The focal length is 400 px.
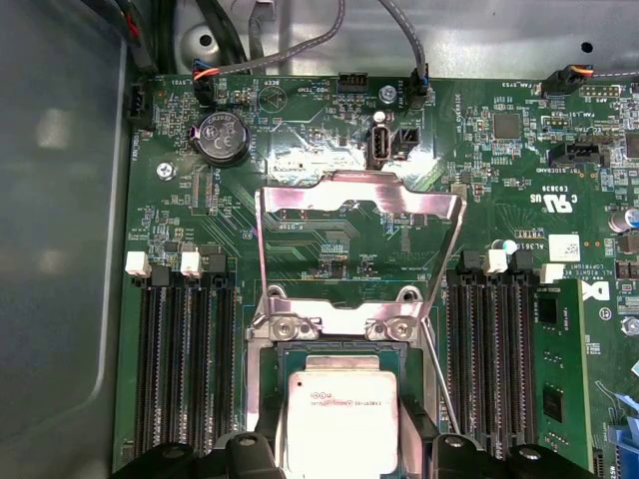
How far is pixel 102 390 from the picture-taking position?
0.15 m

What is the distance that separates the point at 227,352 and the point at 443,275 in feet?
0.31

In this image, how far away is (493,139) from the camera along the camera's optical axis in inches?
6.72

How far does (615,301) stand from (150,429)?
0.20m

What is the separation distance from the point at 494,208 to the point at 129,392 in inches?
6.63

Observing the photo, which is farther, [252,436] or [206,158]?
[206,158]

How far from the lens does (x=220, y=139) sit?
0.537 ft

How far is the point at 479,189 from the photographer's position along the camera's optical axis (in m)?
0.17

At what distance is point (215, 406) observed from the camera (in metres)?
0.16

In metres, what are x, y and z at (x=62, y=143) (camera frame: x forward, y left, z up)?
(0.128, 0.084, 0.033)

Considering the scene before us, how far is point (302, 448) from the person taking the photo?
148 mm

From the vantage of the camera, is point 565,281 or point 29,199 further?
point 565,281

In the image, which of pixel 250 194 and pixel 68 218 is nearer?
pixel 68 218

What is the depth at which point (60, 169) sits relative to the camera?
0.416ft

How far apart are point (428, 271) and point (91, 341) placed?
13.4cm

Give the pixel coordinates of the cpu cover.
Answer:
(301, 196)

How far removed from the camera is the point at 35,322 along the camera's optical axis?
0.12 meters

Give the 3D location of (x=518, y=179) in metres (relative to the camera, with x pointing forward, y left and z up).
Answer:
(0.169, -0.086, 0.028)
